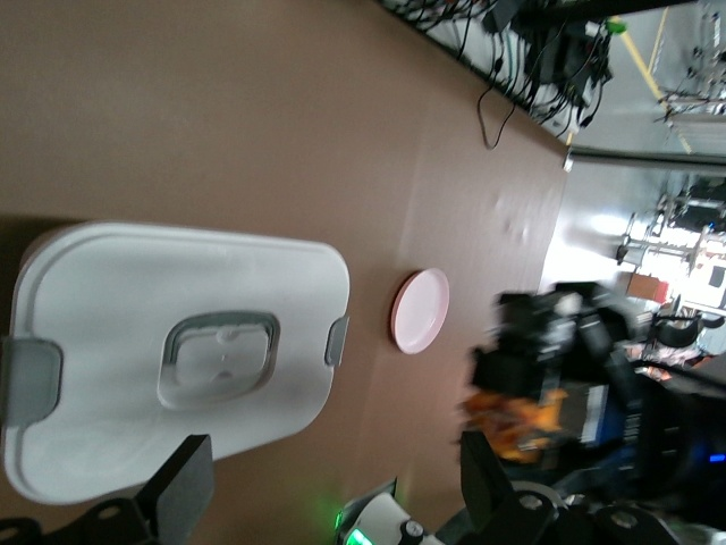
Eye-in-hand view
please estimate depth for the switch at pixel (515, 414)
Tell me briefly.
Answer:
It's 253 millimeters away.
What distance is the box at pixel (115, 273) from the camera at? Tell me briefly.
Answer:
That's 340 millimeters.
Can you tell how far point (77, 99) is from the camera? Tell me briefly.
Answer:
Around 421 millimeters.
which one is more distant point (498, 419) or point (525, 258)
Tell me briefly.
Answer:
Point (525, 258).
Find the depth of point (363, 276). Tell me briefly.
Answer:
About 795 millimeters from the camera.
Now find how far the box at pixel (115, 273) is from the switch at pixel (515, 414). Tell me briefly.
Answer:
Around 306 millimeters, point to point.
